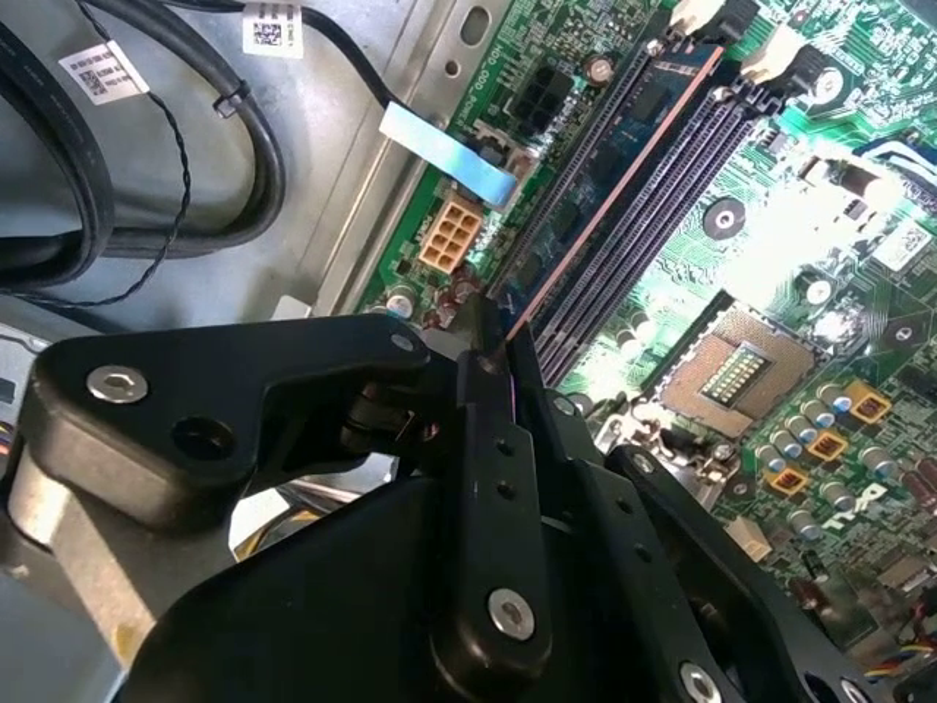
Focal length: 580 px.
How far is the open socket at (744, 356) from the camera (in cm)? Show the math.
True size: about 4.0 cm
Edge pixels: (704, 423), (766, 321)
Size in the image = sqrt((766 - 704)^2 + (423 - 321)^2) = 119 px
Distance from the camera = focal length * true size / size in the image = 580 * 4.0 / 119 = 19.5 cm
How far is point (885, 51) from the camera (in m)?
0.14
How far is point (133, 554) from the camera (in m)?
0.06
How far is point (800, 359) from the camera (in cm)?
18.5
